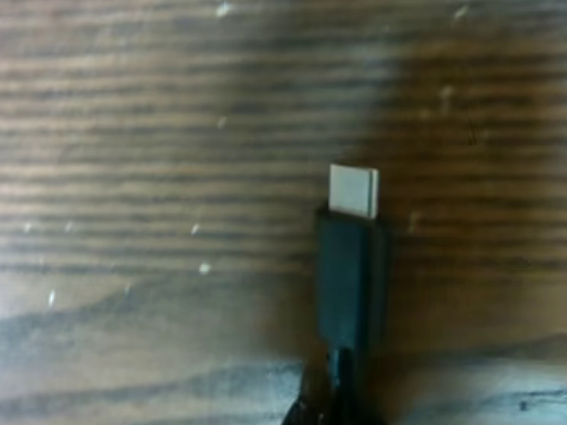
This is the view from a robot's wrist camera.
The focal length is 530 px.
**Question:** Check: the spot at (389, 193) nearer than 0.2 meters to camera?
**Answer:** Yes

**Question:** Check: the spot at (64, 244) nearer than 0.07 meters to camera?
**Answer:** No

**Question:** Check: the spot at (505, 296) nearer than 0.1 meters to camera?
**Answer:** Yes

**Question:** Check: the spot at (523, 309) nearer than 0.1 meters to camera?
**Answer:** Yes

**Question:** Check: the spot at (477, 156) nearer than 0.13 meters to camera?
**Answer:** Yes

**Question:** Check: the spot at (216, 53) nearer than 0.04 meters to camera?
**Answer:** No

